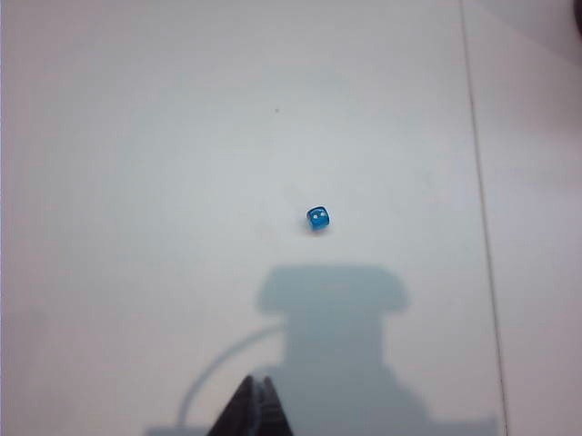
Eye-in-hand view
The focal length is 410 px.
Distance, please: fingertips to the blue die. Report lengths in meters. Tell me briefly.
0.167 m, roughly.
